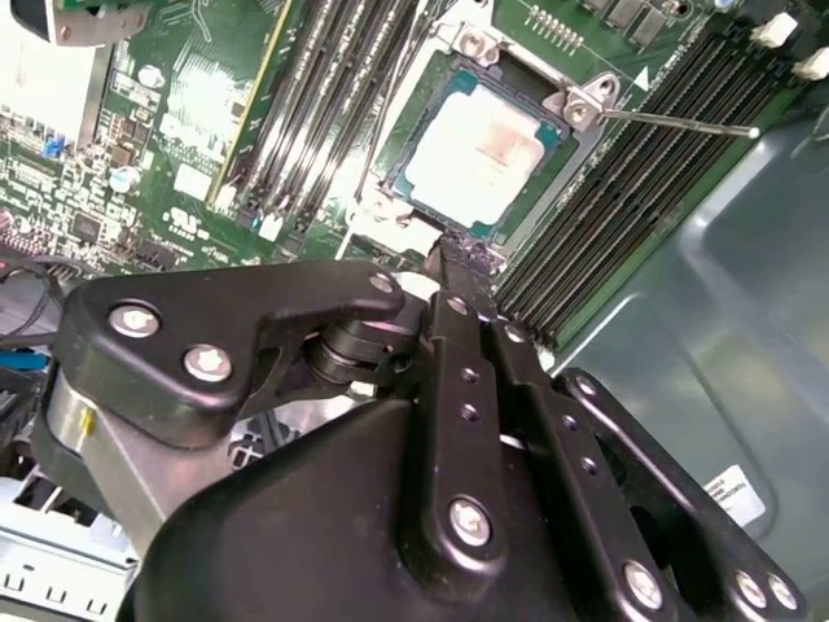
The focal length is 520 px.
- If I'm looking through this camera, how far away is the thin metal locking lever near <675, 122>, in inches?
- roughly 5.8 inches
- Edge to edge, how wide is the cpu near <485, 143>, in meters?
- roughly 0.043 meters
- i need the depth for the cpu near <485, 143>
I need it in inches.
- roughly 7.6 inches
